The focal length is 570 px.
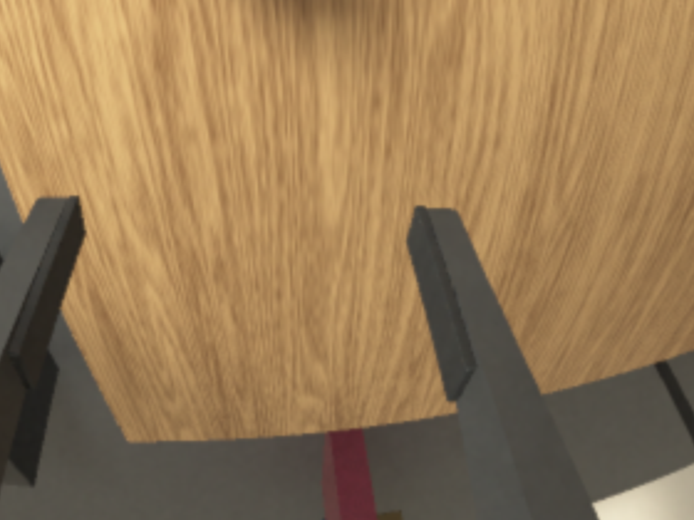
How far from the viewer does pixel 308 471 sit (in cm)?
266.6

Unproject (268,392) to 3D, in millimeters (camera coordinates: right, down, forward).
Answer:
(-87, 157, 653)

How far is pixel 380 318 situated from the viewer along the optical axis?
582 mm

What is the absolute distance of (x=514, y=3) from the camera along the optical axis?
36.4 cm

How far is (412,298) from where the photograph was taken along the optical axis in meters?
0.569

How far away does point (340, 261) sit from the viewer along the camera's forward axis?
512 millimetres

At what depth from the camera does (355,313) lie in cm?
56.9

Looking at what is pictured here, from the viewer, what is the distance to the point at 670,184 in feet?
1.747

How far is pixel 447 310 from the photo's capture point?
91 millimetres

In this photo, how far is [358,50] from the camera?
1.212ft
